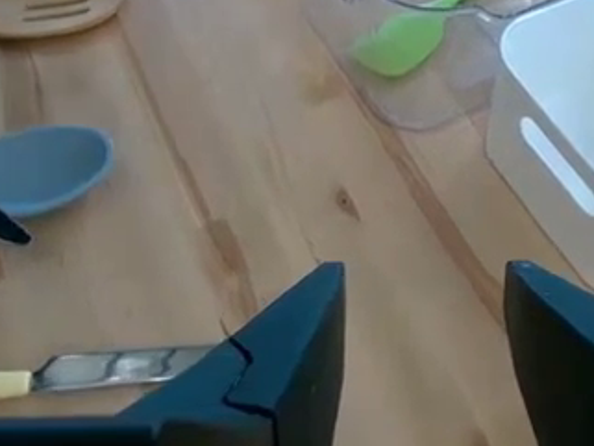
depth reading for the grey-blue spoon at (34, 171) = 0.331 meters
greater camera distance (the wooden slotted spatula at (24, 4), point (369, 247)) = the wooden slotted spatula at (24, 4)
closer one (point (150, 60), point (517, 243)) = point (517, 243)
